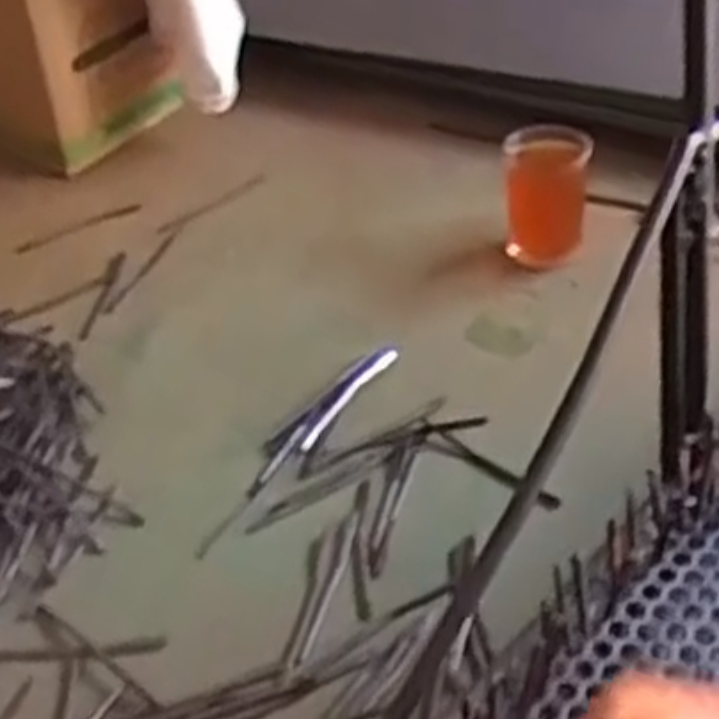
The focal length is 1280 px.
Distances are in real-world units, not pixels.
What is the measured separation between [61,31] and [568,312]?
433 millimetres

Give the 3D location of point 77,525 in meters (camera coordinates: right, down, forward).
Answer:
(-0.150, 0.088, 0.676)

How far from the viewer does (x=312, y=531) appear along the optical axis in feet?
2.175

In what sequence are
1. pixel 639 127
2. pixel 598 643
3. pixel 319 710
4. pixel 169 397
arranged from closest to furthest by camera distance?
pixel 598 643 → pixel 319 710 → pixel 169 397 → pixel 639 127

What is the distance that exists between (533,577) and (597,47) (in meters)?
0.604

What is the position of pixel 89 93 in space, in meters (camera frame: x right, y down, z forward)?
(-0.207, -0.205, 0.976)

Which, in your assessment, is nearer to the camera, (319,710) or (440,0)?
(319,710)

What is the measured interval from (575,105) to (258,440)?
1.232 feet

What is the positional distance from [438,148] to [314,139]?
10.2 centimetres

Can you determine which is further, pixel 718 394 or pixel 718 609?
pixel 718 394

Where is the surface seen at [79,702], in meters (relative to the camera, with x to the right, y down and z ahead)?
(-0.128, 0.157, 0.585)

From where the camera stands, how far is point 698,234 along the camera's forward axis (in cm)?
49.3

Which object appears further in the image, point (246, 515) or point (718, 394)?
point (718, 394)

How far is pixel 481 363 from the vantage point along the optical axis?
776 mm

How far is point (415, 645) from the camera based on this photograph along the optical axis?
0.584 metres

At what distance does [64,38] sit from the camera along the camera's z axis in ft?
3.105

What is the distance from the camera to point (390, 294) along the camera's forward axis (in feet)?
2.688

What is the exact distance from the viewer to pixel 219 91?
0.995 meters

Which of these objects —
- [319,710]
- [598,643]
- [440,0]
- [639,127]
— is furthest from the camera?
[440,0]

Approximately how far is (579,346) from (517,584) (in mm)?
189

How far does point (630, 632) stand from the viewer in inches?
19.35

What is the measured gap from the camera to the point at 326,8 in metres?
1.119

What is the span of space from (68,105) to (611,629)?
2.117 feet
